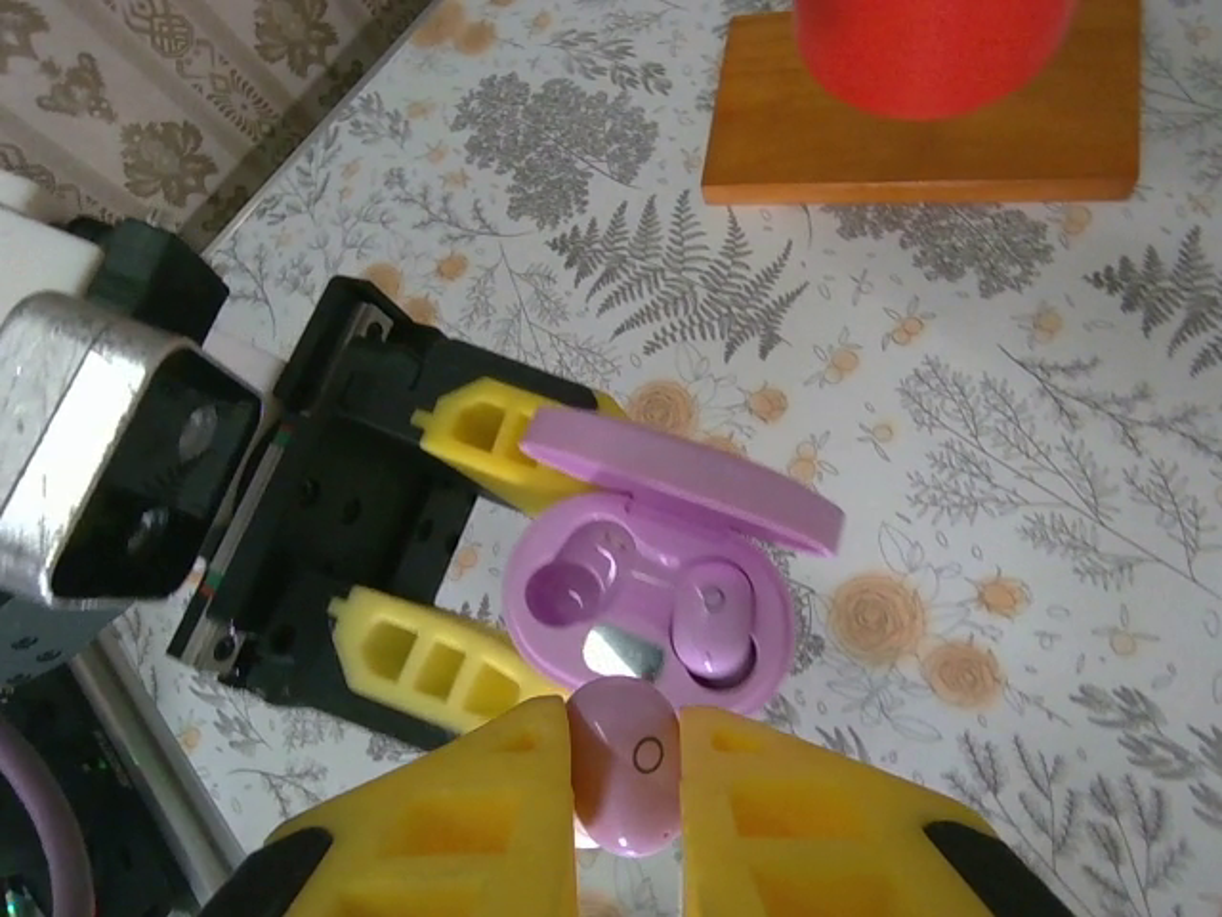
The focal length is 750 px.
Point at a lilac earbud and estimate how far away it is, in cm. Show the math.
Pixel: (715, 600)
Endpoints: (712, 562), (712, 684)
Apparent span = 684 - 562 = 122 px
True span ~ 2.3 cm
Distance from the camera = focal length * true span / apparent span = 750 * 2.3 / 122 = 14.1 cm
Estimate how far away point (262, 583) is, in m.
0.158
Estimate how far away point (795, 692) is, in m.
0.339
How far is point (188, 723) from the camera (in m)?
0.428
